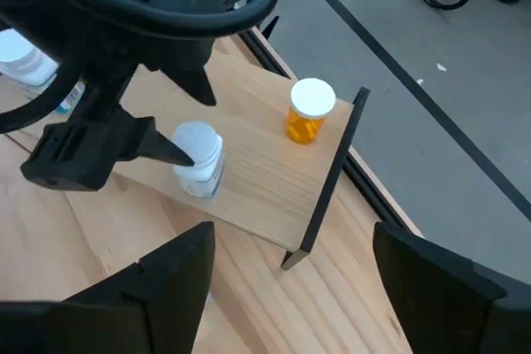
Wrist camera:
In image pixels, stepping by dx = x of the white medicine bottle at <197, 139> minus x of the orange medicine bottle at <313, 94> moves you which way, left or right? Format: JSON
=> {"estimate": "left"}
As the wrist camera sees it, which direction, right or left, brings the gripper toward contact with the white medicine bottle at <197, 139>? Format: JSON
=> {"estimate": "left"}
